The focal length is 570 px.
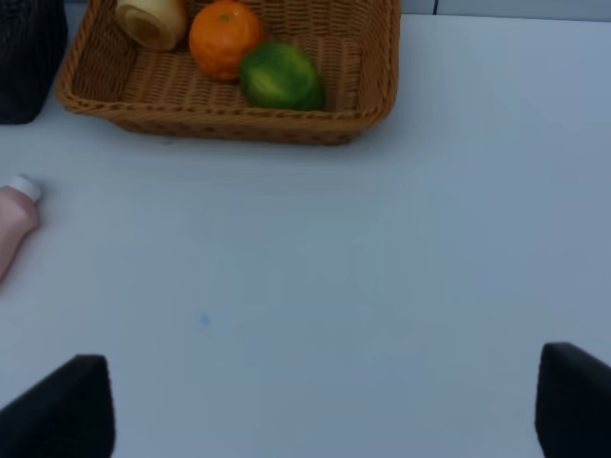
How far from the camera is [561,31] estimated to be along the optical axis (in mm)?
605

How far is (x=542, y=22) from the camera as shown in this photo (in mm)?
613

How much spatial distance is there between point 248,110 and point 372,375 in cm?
23.6

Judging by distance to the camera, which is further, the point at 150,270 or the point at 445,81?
the point at 445,81

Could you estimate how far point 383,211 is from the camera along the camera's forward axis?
50.5 cm

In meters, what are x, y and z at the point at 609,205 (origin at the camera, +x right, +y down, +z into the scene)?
(0.262, -0.024, 0.498)

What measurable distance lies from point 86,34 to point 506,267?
426 mm

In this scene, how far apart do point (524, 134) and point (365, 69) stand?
16.2 centimetres

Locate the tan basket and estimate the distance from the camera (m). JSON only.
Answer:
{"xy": [209, 119], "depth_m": 0.481}

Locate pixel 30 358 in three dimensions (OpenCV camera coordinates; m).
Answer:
(-0.212, 0.097, 0.451)

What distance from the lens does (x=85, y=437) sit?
107mm

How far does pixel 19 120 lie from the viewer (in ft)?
1.827

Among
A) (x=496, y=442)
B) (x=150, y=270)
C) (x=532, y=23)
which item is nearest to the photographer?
(x=496, y=442)

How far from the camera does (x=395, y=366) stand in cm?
43.5

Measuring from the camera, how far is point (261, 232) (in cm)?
49.9

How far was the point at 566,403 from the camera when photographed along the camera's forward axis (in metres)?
0.106
